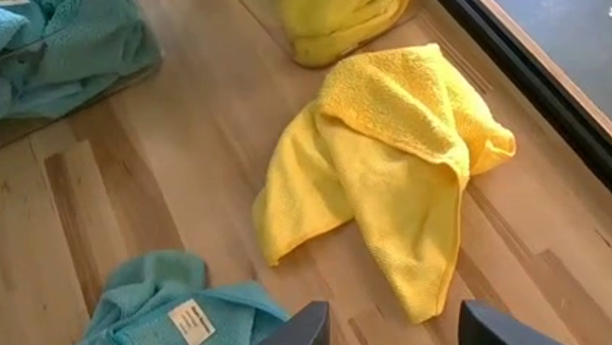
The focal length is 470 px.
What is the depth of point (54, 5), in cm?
38.2
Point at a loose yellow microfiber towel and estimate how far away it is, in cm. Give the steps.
Pixel: (383, 175)
Edge pixels: (288, 125), (460, 203)
Span in pixels = √((460 − 288)² + (203 − 125)²) = 189 px
True span ≈ 15.6 cm
Distance = focal length × true span / span in pixels = 470 × 15.6 / 189 = 38.8 cm
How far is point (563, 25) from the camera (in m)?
1.55
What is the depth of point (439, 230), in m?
0.35
